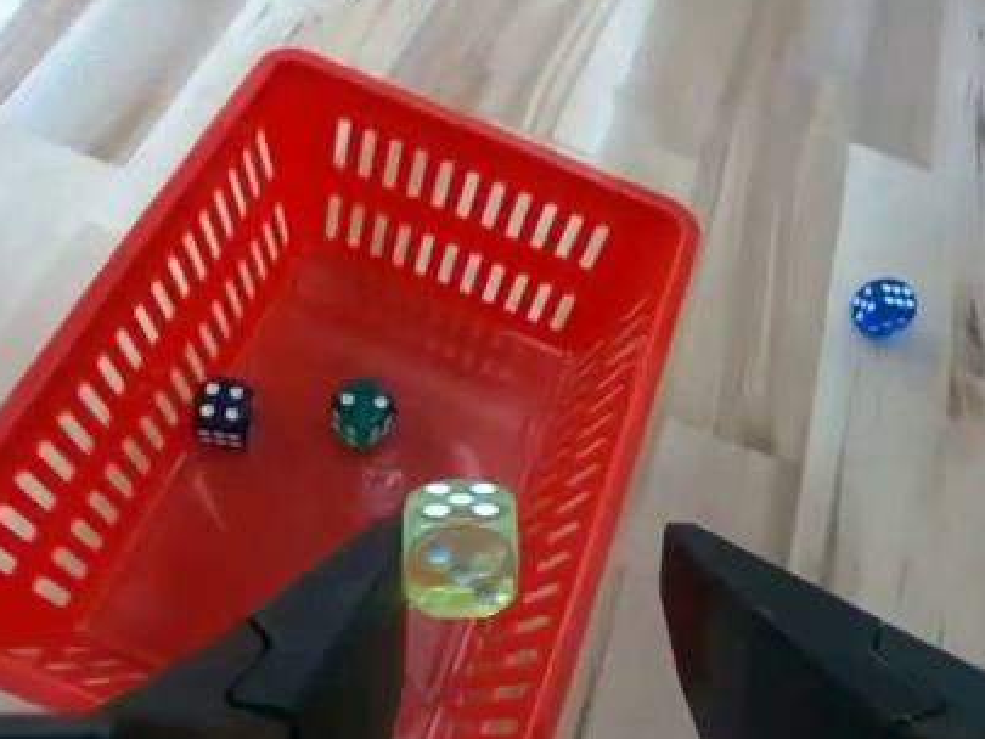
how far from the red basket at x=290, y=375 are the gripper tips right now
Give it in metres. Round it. 0.13 metres
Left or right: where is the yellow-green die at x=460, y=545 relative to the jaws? Left
